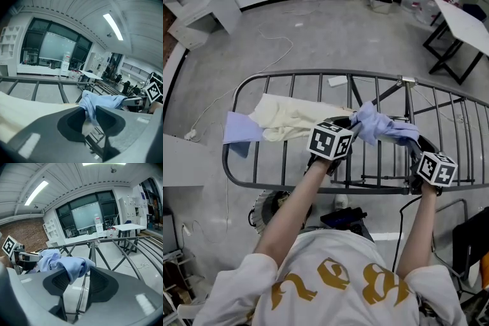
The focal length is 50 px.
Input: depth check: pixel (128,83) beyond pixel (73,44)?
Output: nope
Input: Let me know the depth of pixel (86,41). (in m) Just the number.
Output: 2.49
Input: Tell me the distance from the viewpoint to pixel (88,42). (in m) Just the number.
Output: 2.60
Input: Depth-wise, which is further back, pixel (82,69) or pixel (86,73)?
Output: pixel (82,69)
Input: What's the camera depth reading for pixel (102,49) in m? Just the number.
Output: 2.91
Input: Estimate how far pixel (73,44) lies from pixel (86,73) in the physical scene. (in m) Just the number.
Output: 2.05
